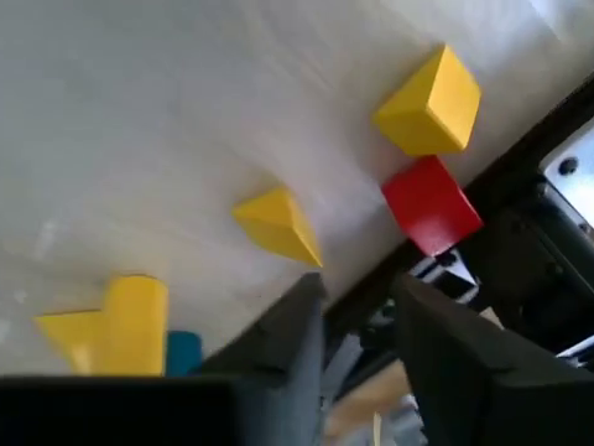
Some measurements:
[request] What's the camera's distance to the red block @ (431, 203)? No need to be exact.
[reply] 17 cm.
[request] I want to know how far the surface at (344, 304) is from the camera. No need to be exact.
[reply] 24 cm.
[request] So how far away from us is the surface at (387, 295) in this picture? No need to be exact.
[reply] 21 cm.
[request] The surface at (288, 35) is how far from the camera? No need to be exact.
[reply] 14 cm.
